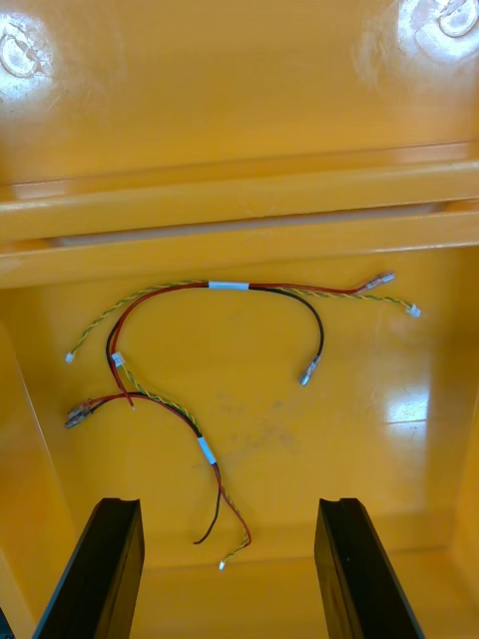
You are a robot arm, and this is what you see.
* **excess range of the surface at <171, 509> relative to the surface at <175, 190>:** 149 millimetres.
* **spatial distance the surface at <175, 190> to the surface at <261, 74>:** 88 millimetres.
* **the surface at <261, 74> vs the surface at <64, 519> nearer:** The surface at <261, 74>.
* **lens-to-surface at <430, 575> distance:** 309 millimetres.
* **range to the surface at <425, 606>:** 291 millimetres.
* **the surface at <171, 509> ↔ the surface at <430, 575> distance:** 212 millimetres.
